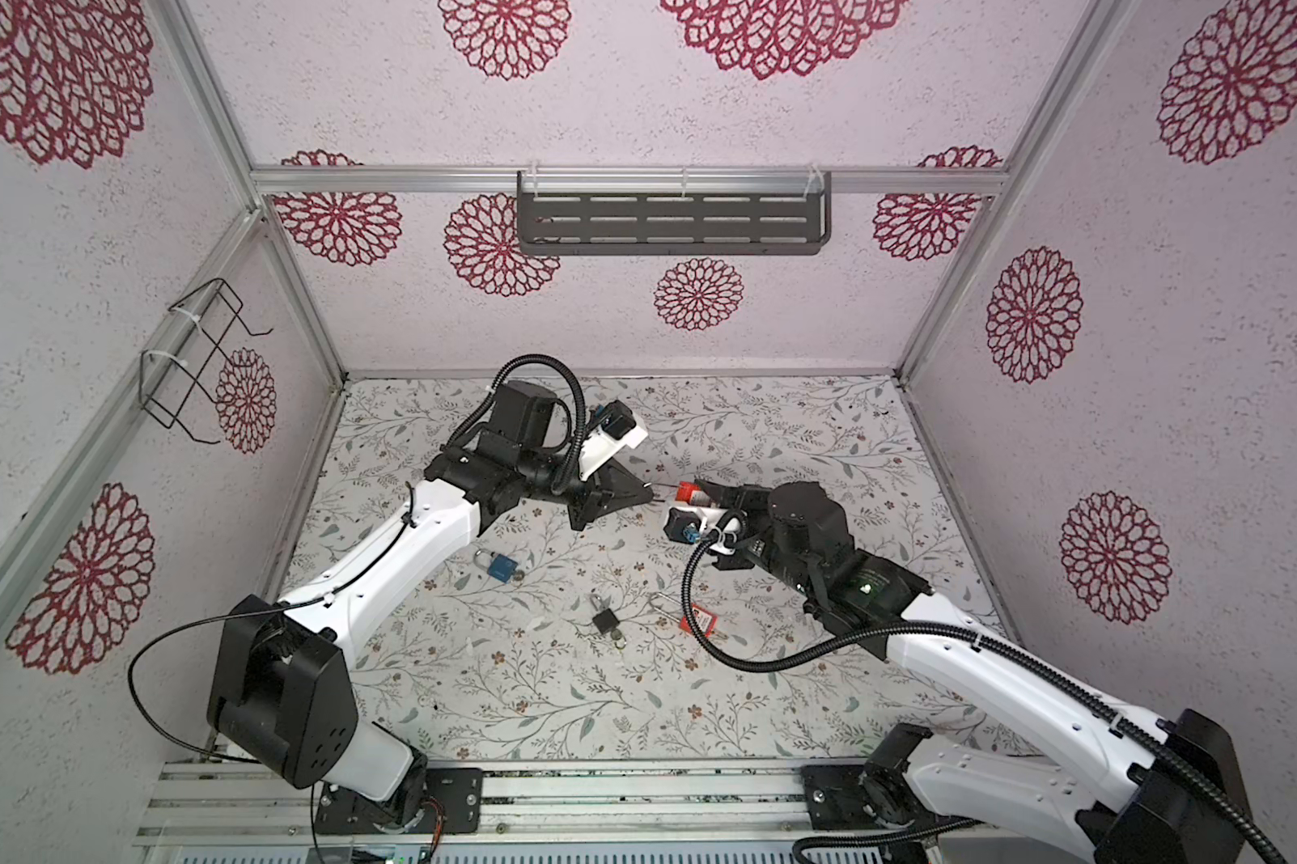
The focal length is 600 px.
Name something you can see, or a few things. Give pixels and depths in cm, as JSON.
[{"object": "black padlock", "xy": [606, 619], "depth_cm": 90.7}, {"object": "blue padlock", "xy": [502, 568], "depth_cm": 95.7}]
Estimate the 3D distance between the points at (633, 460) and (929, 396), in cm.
64.5
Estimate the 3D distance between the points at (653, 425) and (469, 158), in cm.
56.0
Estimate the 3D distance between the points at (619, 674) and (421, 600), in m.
0.323
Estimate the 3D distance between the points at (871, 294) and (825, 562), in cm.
75.4
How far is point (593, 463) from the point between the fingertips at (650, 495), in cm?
10.6
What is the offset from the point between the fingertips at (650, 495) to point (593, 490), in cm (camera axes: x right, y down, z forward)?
-7.0, -1.4, -8.2
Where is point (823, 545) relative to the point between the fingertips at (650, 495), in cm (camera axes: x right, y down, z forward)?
14.6, 2.8, -17.7
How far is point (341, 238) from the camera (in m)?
1.035
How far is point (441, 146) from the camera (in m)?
0.911
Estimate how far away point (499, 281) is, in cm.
111.4
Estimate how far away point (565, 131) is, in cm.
90.5
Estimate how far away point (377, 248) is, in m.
1.050
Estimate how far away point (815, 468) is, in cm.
109.7
